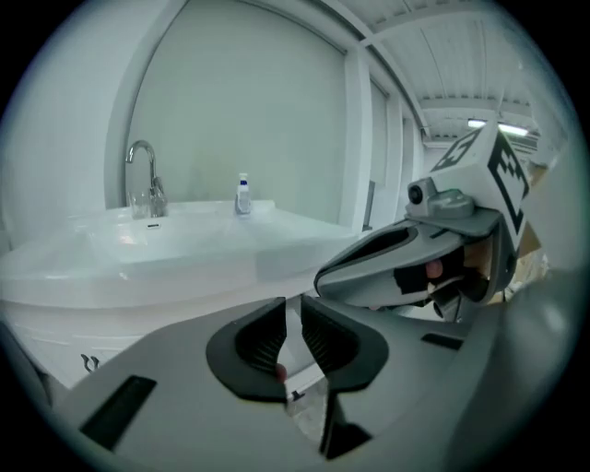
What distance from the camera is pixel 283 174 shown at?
0.807 meters

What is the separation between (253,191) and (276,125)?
1.369 ft

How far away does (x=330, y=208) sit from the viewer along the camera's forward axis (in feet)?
3.608

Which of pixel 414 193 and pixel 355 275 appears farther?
pixel 414 193

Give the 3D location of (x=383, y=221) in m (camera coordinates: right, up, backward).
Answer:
(1.222, 0.151, -1.666)

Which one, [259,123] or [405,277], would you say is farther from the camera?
[259,123]

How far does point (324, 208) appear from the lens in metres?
1.065

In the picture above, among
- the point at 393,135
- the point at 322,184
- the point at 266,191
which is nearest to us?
the point at 266,191

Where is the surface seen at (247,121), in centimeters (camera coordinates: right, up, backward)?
(-23.9, 59.9, -60.2)

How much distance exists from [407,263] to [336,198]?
1.138 metres

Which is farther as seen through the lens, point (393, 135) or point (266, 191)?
point (393, 135)

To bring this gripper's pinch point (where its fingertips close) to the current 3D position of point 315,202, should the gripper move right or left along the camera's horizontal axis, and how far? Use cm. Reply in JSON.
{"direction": "right", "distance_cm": 16.5}

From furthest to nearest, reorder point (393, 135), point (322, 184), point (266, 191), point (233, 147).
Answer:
point (393, 135) → point (322, 184) → point (266, 191) → point (233, 147)

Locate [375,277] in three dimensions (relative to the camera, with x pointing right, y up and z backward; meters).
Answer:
(0.048, -0.026, -0.071)

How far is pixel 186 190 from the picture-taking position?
21.84 inches

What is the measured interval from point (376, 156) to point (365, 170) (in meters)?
0.600

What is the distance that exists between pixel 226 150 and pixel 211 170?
0.124 metres

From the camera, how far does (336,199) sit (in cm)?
110.8

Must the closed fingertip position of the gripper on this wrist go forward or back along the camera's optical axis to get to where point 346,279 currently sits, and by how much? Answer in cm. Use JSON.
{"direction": "back", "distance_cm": 2.8}

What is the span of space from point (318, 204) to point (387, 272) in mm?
991

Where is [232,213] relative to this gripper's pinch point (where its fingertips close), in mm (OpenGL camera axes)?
(-251, 133, -427)

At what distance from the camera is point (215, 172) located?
606 mm

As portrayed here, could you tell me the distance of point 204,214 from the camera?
1.571 feet

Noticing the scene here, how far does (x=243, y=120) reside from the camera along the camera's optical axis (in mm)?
592

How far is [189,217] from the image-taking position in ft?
1.418

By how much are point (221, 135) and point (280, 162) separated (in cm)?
35.8

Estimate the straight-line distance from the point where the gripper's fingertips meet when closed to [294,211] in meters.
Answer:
0.836
